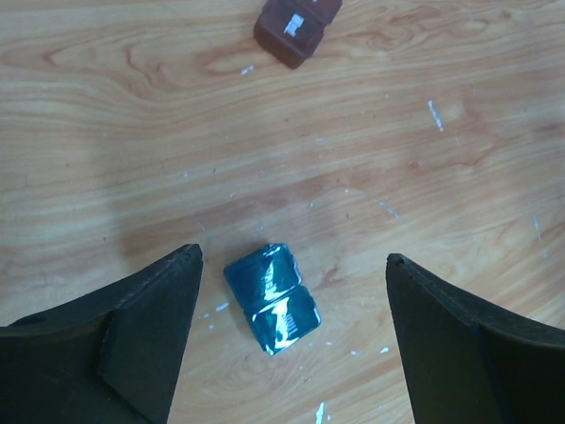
Is the surface at (494,52) or the surface at (211,286) the nearer one? Answer in a sentence. Between the surface at (494,52) and the surface at (211,286), the lens is nearest to the surface at (211,286).
Is the surface at (446,198) or the surface at (292,157) the nearer one? Answer in a sentence. Between the surface at (446,198) and the surface at (292,157), the lens is nearest to the surface at (292,157).
Is the surface at (560,337) or the surface at (402,313) the nearer one? Answer in a sentence. Between the surface at (560,337) and the surface at (402,313), the lens is nearest to the surface at (560,337).
How far does the surface at (49,195) lie from the point of view of this shot? Answer in a sentence. The surface at (49,195) appears at a camera distance of 20.2 centimetres.
distance the surface at (292,157) and the surface at (49,195)
Reply in plain English. Straight-line distance, the surface at (292,157) to the surface at (49,195): 14.4 centimetres.
